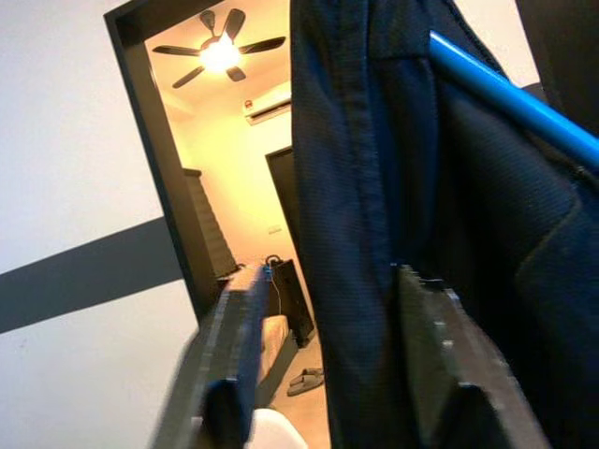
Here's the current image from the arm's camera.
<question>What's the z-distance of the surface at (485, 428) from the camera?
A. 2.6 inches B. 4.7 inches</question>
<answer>A.</answer>
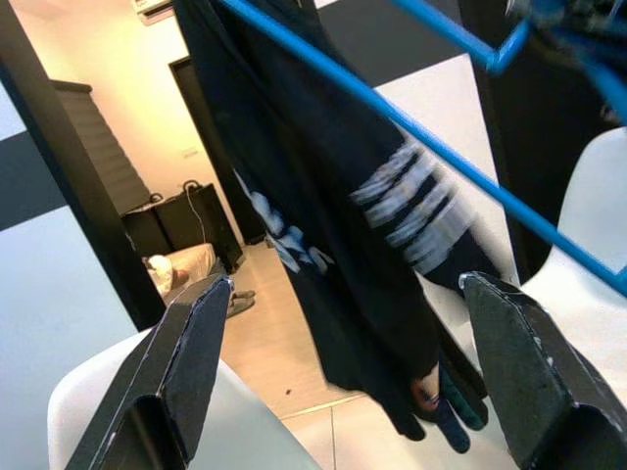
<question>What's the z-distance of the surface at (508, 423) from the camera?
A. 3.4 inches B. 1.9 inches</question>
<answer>A.</answer>
